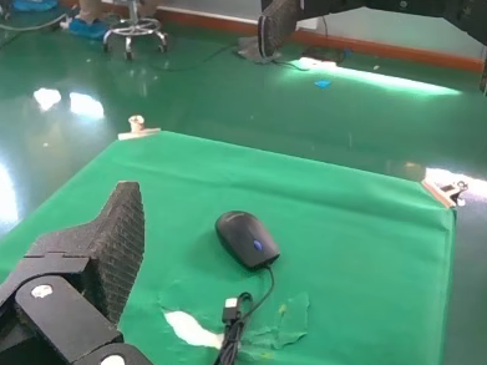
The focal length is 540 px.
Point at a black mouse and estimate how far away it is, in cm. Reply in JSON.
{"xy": [247, 239], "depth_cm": 73.9}
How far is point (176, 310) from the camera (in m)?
0.658
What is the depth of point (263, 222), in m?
0.800
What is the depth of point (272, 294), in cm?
68.4
